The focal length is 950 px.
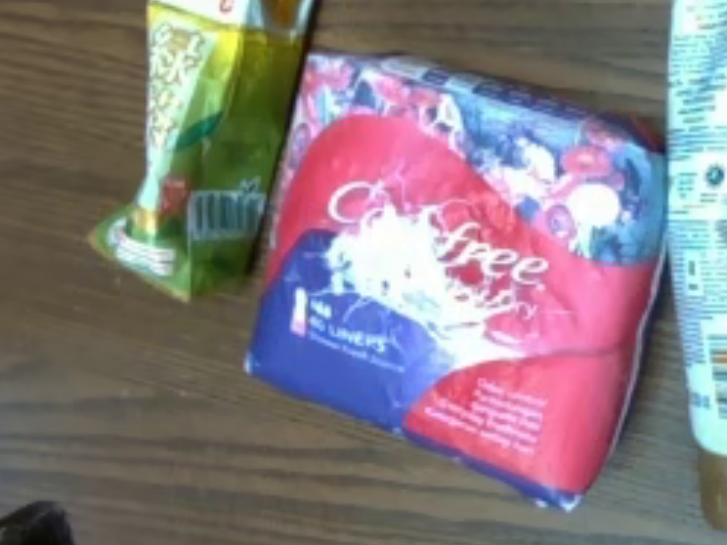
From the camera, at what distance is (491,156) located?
292 millimetres

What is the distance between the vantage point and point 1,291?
0.492m

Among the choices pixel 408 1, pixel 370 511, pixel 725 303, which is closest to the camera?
pixel 725 303

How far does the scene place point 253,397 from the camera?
16.65 inches

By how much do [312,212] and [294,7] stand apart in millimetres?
96

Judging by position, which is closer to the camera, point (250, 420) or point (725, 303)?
point (725, 303)

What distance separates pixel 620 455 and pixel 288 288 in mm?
133

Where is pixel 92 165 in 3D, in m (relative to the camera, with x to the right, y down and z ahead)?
(-0.120, -0.049, 0.455)

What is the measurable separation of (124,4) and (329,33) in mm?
107

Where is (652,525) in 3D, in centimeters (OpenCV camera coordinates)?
(10.5, 9.2, 33.8)

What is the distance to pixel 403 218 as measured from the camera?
0.303 meters

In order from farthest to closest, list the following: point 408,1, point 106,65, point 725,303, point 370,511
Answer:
point 106,65 → point 370,511 → point 408,1 → point 725,303

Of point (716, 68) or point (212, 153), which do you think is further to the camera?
point (212, 153)

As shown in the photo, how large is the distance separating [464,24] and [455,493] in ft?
0.596

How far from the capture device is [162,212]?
36.8 cm

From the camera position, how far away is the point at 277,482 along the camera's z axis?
421 millimetres

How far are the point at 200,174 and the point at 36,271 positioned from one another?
14.2 cm

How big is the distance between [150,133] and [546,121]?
155mm

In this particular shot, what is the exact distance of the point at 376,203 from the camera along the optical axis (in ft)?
1.012

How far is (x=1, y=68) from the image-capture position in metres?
0.478

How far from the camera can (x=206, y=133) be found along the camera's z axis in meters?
0.366

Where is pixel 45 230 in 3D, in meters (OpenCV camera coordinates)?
(-0.145, -0.021, 0.474)
